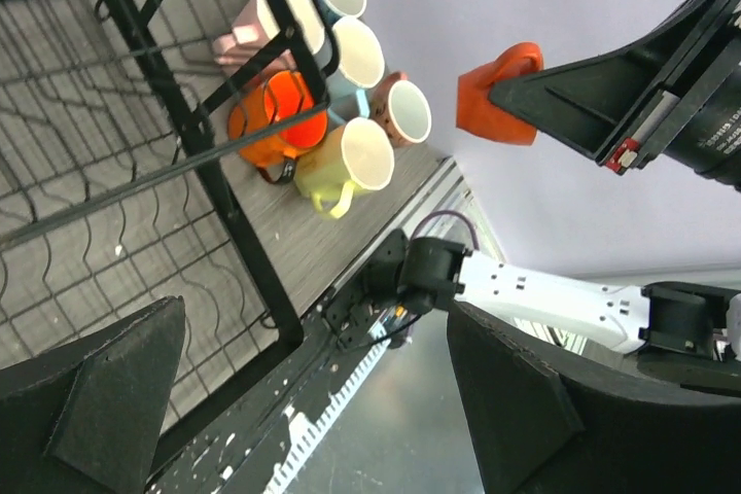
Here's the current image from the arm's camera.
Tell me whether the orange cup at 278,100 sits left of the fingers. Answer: yes
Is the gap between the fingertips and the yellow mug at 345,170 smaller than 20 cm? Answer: no
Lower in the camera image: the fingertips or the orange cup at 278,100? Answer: the fingertips
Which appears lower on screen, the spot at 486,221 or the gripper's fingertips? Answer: the gripper's fingertips
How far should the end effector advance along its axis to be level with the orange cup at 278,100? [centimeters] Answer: about 34.2 cm
